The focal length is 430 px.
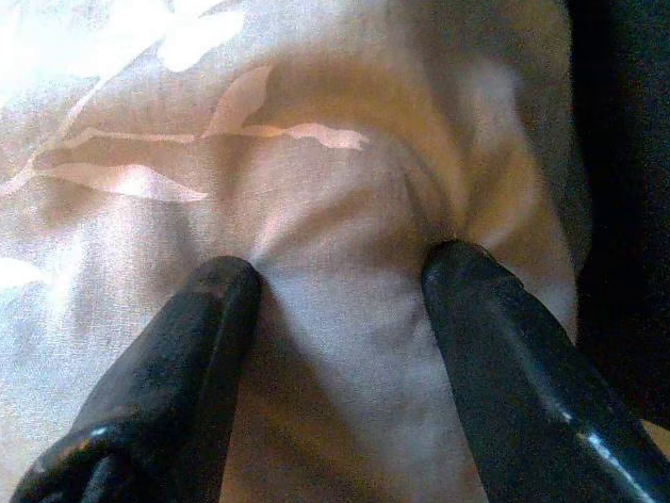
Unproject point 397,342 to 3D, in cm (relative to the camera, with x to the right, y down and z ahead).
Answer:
(1.4, 2.0, 9.4)

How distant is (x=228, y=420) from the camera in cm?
7.7

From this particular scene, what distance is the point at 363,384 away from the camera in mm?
94

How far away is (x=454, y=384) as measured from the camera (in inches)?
3.39

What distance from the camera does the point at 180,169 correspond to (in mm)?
93

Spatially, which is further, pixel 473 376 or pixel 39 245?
pixel 39 245

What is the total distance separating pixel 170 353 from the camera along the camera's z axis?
0.205 feet

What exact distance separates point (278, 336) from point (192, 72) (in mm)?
59

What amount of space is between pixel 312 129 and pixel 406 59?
23 mm

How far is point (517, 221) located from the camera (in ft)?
0.333

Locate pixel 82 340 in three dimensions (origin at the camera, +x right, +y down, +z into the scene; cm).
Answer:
(-5.7, 2.0, 9.7)

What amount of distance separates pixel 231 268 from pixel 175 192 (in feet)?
0.073

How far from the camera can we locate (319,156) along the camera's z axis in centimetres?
9.1

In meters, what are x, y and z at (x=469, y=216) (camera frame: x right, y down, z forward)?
(0.032, -0.008, 0.101)

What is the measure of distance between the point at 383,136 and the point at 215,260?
0.045 metres

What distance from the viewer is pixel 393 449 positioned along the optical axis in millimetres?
94

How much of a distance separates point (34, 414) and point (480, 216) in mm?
111

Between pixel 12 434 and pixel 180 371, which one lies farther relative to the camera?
pixel 12 434

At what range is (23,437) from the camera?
0.096m

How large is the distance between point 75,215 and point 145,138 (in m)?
0.027

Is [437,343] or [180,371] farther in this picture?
[437,343]
